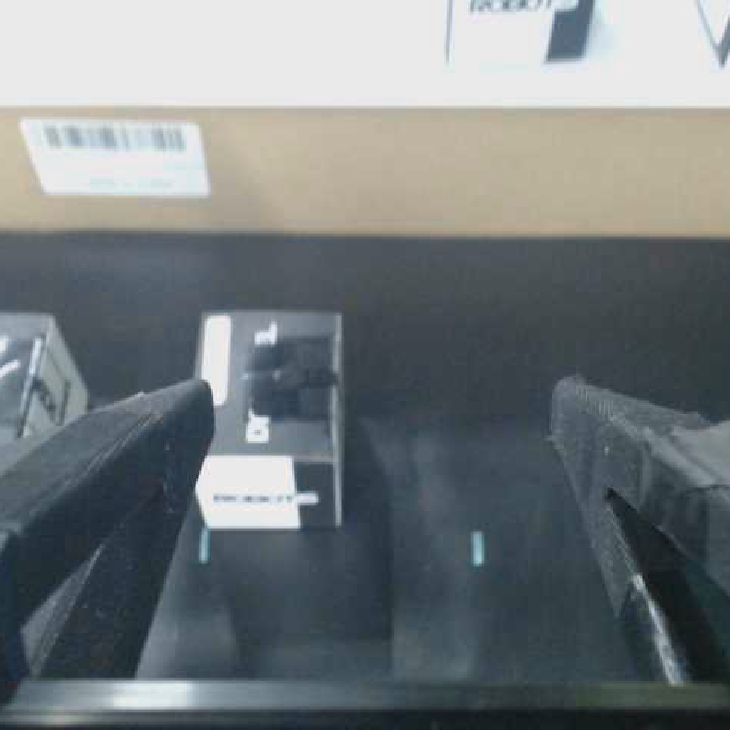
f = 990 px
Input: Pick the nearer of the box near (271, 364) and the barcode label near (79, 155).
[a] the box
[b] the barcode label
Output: a
